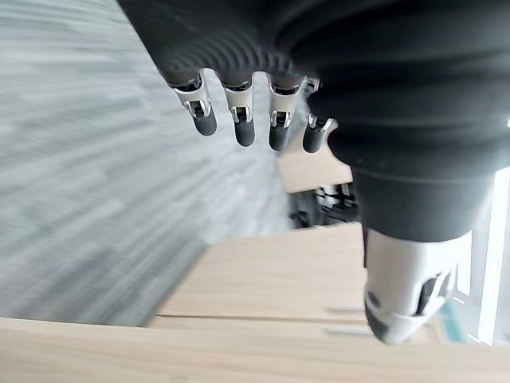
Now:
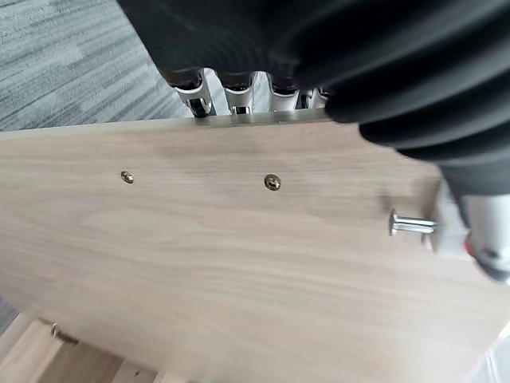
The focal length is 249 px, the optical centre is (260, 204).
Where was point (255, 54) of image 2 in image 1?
on the gripper
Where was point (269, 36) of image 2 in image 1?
on the gripper
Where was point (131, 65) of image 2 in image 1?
[152, 214]
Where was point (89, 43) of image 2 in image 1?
[117, 204]
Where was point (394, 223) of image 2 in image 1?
out of view
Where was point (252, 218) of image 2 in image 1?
out of view
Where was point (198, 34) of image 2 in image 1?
on the gripper
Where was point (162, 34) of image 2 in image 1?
on the gripper
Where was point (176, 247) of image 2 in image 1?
out of view
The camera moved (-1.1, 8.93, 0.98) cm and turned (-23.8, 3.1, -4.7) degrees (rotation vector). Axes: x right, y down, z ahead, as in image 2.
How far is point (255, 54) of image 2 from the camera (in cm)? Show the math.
Same point in image 1: it moves with the camera, so can't triangulate
Depth ~ 6.9 cm
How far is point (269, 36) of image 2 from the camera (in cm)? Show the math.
Same point in image 1: it moves with the camera, so can't triangulate
Depth ~ 5.6 cm
